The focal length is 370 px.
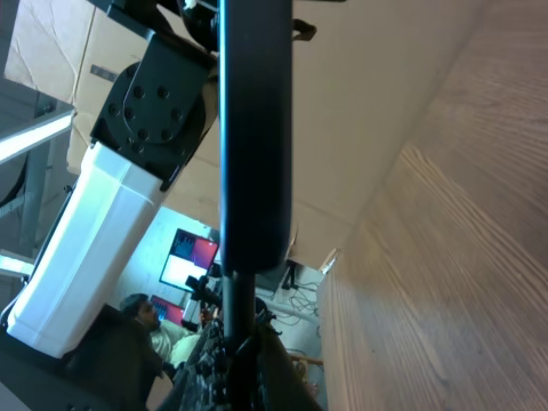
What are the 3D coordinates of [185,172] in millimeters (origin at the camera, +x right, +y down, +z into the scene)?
(-228, -84, 940)

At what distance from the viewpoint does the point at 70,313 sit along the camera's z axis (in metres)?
0.266

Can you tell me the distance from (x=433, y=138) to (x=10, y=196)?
4595 mm

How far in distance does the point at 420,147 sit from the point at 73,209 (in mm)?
633

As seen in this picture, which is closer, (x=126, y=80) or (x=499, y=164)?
(x=126, y=80)

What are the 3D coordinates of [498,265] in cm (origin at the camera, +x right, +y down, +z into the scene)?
(24.5, 6.6, 42.0)

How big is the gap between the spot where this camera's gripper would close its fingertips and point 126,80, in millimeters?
174

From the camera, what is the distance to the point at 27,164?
3942 mm

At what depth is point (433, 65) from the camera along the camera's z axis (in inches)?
29.52

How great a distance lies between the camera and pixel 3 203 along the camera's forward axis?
3876 millimetres

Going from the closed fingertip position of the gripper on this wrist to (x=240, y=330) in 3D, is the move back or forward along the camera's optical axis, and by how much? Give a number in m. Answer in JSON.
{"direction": "back", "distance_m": 0.022}

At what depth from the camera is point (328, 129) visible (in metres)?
0.826

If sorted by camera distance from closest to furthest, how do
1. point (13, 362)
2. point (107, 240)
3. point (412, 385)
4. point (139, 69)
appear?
point (139, 69), point (107, 240), point (13, 362), point (412, 385)

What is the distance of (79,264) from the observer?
0.823ft

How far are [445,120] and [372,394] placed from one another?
46.5 centimetres

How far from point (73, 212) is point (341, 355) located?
1.837 feet

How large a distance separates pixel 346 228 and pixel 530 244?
0.532m

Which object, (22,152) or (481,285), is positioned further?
(22,152)

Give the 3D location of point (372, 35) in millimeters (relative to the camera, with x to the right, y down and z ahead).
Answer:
(193, -334, 738)

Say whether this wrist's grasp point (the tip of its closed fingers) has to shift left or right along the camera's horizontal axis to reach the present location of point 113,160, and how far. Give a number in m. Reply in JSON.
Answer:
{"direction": "left", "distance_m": 0.093}

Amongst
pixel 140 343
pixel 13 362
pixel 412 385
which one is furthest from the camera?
pixel 412 385

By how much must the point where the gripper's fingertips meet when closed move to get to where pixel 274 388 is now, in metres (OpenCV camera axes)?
(0.006, -0.005, -0.035)

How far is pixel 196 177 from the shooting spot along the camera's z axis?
0.942m

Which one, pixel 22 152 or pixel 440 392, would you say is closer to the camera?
pixel 440 392

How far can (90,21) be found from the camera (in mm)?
726

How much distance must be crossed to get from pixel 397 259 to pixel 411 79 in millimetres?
379

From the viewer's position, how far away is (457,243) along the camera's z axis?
1.630ft
